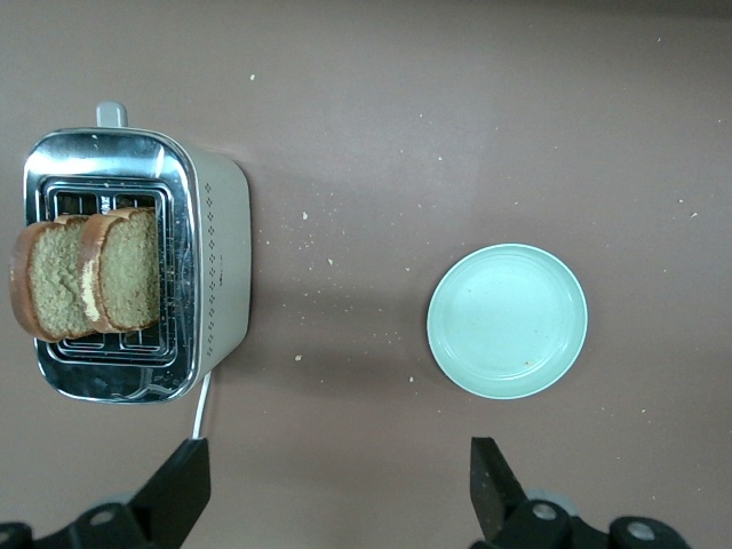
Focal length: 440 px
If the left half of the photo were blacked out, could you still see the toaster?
No
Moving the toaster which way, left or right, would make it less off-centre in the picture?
Right
